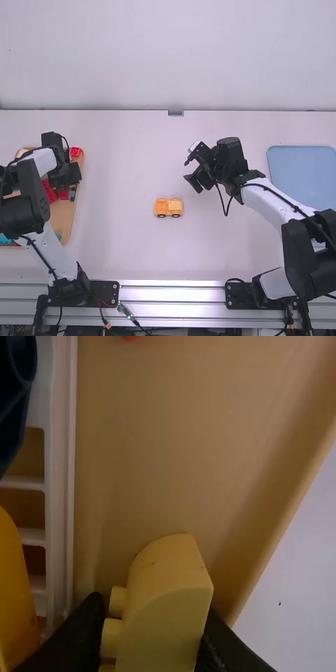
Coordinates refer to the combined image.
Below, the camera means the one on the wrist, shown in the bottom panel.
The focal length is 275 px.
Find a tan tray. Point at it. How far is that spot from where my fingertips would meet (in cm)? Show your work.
Where the fingertips would meet: pixel (142, 605), depth ≈ 9.5 cm
Tan tray: pixel (170, 420), depth ≈ 7.9 cm
Forward = object depth - fingertip depth = 7.9 - 9.5 = -1.6 cm
Right of the fingertips ≈ 0.8 cm
Down from the fingertips ≈ -5.9 cm
Total distance = sqrt(forward^2 + right^2 + down^2) = sqrt((-1.6)^2 + 0.8^2 + (-5.9)^2) = 6.2 cm
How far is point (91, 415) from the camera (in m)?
0.080
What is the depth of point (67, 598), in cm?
9.0
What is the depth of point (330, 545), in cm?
9.2
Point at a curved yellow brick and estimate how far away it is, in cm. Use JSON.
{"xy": [170, 602], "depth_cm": 6.4}
